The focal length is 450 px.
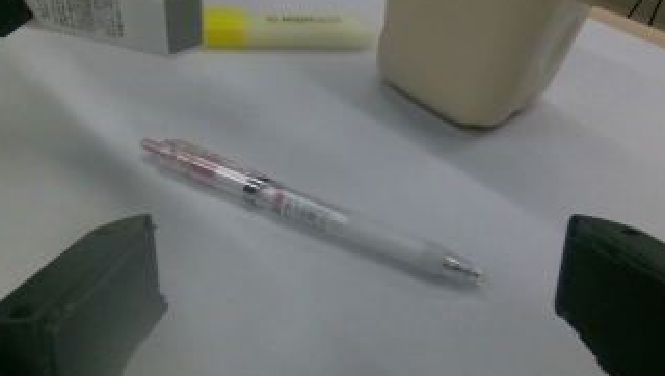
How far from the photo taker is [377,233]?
6.67 inches

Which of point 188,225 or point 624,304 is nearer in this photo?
point 624,304

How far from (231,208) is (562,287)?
0.407 feet

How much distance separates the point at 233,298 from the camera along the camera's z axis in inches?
5.98

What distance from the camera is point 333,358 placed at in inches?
5.55

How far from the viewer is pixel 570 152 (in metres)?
0.233

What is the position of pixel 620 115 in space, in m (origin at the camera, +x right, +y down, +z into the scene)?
(0.165, -0.042, 0.266)

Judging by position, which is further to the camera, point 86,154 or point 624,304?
point 86,154

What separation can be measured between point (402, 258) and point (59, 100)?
18.1 cm

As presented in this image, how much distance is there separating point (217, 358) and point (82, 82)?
0.171 metres

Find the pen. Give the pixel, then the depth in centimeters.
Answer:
(314, 208), 17.3 centimeters

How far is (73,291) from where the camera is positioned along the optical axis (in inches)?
2.53

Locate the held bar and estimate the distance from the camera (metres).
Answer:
[107,3], 0.132 metres

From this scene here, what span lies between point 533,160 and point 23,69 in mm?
265

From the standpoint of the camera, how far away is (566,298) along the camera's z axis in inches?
3.64

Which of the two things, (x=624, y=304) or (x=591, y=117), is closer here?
(x=624, y=304)

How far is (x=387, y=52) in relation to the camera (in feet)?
0.798

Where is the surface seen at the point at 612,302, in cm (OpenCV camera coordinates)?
(4.9, 2.0, 8.1)

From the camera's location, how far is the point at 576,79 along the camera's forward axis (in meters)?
0.291
